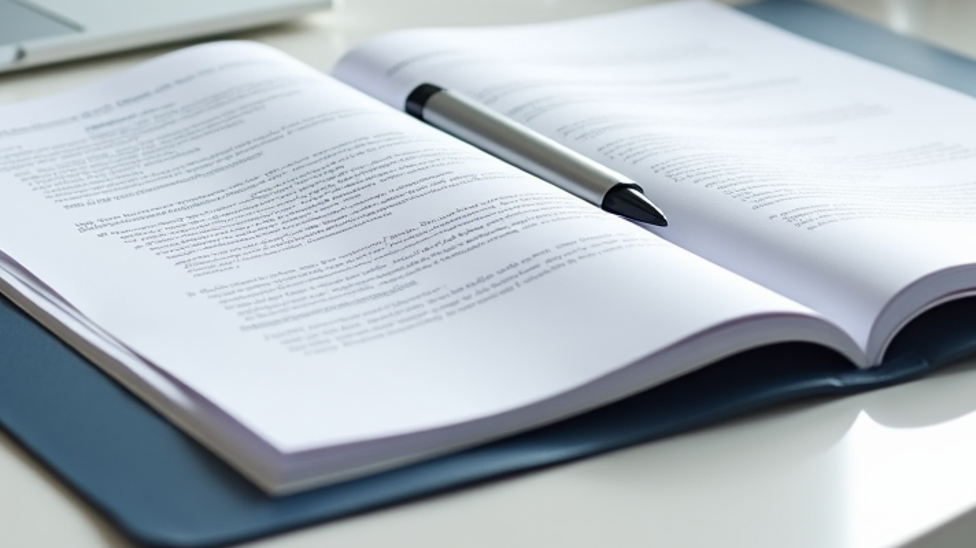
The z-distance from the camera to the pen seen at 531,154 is 37.3 inches.
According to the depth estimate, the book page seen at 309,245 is 35.1 inches from the camera.
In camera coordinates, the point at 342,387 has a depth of 32.3 inches.
